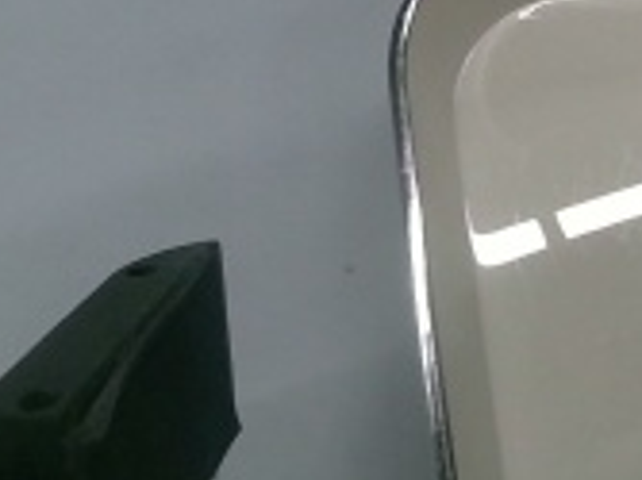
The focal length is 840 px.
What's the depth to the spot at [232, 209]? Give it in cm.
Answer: ~15 cm
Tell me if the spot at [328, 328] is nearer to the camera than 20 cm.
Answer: yes
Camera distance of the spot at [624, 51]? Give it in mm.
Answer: ~142 mm
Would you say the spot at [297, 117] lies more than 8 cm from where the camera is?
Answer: yes
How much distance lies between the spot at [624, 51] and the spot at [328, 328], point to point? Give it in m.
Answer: ~0.07 m
